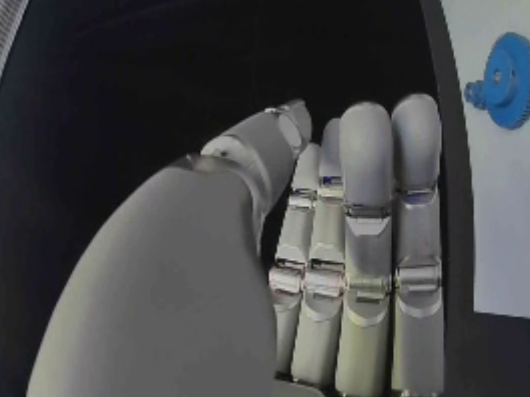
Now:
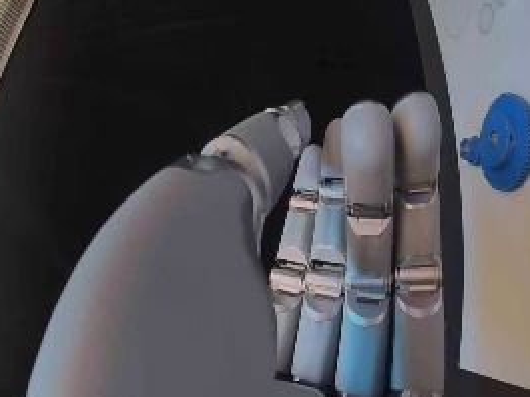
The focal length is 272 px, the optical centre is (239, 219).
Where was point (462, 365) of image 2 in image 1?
[476, 309]
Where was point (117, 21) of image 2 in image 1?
[117, 4]
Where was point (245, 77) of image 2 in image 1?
[248, 49]
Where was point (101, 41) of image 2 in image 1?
[101, 25]
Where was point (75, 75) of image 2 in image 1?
[77, 60]
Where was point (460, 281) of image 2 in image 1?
[471, 226]
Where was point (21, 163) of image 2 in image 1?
[26, 152]
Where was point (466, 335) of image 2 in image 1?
[479, 279]
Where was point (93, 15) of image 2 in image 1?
[92, 0]
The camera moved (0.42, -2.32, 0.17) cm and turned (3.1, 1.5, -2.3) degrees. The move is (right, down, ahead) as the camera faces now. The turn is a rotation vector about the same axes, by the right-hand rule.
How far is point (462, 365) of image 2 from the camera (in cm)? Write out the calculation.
Match in image 1: (476, 309)
Lens distortion: too large to triangulate
Depth ≈ 18.8 cm
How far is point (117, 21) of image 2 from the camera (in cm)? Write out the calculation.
Match in image 1: (117, 4)
Lens distortion: too large to triangulate
Depth ≈ 94.8 cm
